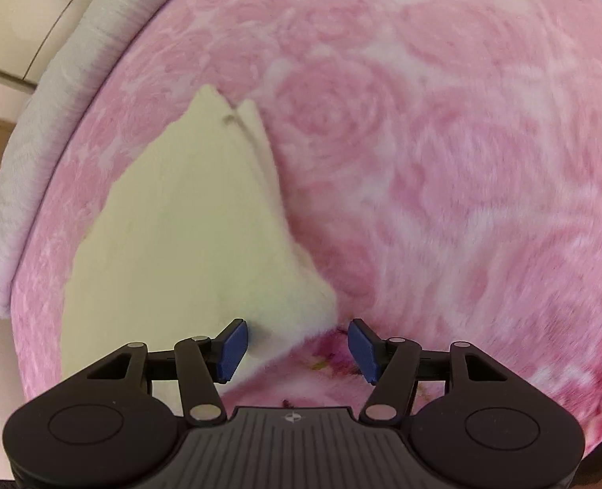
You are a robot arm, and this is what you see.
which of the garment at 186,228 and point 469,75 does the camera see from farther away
the garment at 186,228
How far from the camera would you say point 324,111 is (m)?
0.224 m
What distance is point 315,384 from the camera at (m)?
0.185 m
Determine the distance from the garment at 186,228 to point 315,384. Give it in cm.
17.5 cm
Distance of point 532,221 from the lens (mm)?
138 mm
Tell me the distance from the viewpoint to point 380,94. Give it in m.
0.203 m
